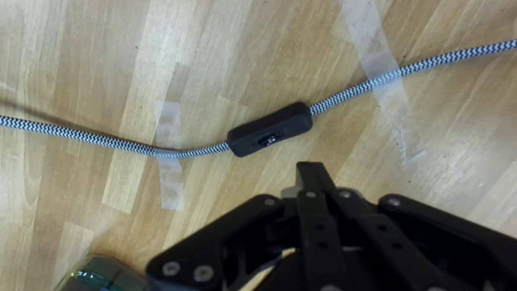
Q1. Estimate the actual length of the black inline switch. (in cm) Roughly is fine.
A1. About 6 cm.

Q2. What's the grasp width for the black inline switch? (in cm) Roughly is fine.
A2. That'd be about 2 cm.

